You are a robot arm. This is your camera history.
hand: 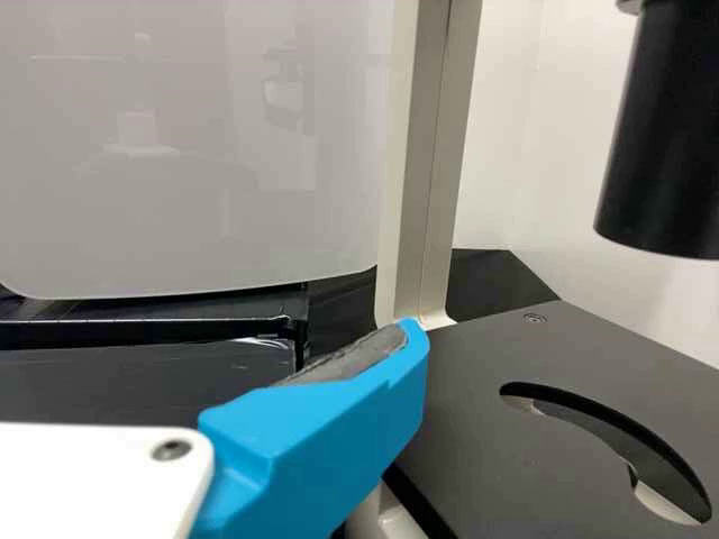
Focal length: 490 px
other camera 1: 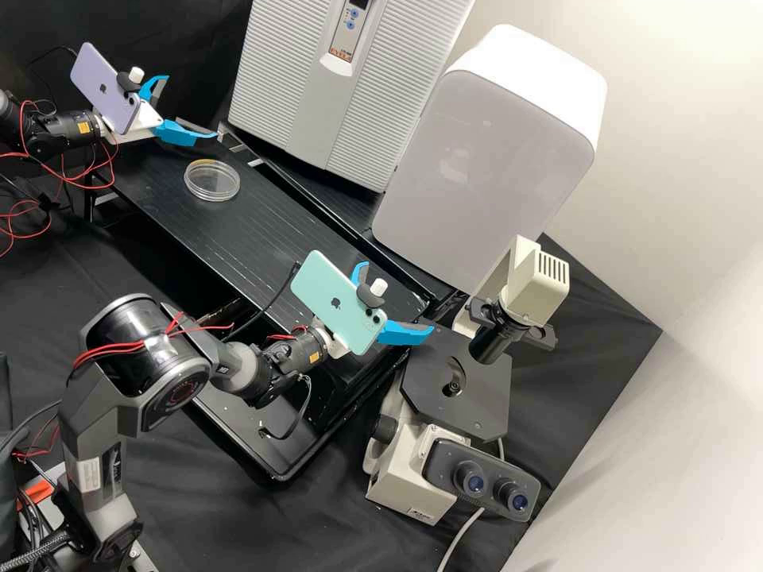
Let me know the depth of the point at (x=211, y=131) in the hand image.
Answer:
12.4 inches.
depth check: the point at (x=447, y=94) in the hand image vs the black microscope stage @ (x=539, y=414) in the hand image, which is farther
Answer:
The point at (x=447, y=94) in the hand image.
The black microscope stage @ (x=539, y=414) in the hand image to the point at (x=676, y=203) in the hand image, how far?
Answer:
3.8 inches.
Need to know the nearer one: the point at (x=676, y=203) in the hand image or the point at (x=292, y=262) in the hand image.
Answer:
The point at (x=676, y=203) in the hand image.
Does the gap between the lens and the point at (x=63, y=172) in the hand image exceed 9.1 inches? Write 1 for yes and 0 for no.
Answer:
1
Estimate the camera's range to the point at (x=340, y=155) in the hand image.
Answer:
13.6 inches.
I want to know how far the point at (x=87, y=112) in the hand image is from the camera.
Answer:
11.4 inches.
